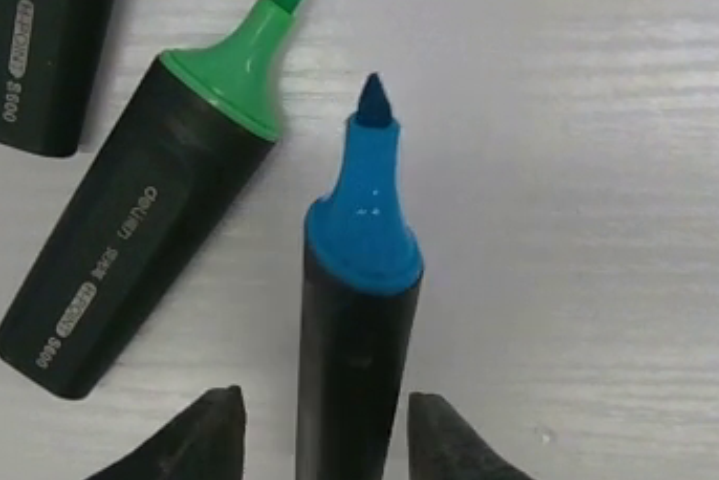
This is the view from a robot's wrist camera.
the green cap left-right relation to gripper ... left
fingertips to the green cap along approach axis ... 5.0 cm
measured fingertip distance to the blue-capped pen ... 3.5 cm
